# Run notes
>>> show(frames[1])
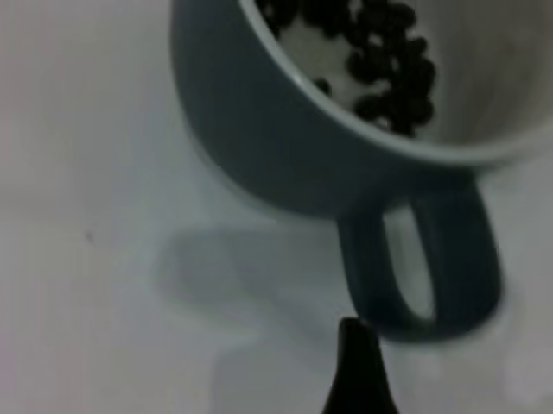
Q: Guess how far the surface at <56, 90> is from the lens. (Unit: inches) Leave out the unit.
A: 6.5
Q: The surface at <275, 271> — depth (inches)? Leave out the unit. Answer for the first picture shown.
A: 7.0
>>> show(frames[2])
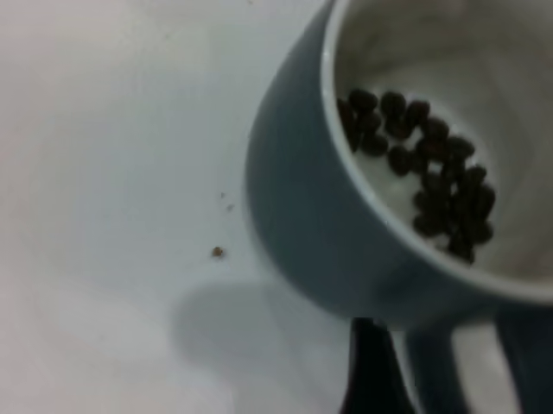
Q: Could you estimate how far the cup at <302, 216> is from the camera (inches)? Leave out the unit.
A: 5.0
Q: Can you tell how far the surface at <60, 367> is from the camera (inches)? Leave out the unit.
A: 6.5
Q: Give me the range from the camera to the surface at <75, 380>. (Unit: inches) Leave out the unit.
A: 6.5
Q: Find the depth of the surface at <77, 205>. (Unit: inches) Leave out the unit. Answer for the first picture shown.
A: 6.5
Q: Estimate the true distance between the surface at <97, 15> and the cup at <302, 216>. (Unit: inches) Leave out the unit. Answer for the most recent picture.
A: 4.5
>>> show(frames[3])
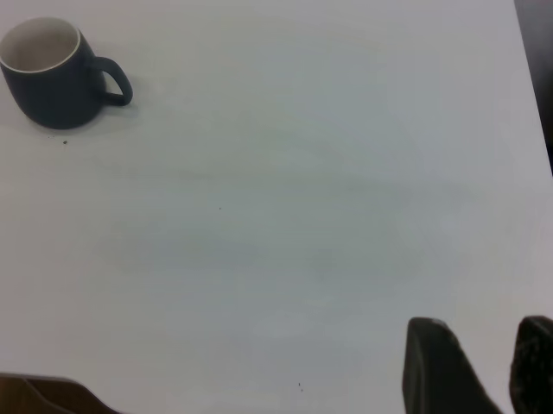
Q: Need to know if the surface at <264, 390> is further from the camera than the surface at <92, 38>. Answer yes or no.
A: no
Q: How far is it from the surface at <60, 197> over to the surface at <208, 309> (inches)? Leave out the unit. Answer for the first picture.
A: 2.3
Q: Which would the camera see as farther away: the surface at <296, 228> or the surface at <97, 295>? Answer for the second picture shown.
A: surface at <97, 295>
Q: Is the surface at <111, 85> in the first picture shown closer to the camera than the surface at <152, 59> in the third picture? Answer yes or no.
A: yes
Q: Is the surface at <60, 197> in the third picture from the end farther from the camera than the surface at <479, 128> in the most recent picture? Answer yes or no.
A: no
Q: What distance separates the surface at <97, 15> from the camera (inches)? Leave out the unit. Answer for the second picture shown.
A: 7.3
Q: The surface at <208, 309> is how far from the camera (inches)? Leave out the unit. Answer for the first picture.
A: 6.8
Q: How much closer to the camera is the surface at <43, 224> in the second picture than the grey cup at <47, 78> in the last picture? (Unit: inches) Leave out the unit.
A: 13.2
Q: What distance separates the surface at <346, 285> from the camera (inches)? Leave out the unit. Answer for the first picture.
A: 7.2
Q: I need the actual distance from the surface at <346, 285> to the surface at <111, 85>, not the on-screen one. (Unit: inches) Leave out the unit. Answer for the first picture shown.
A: 4.0
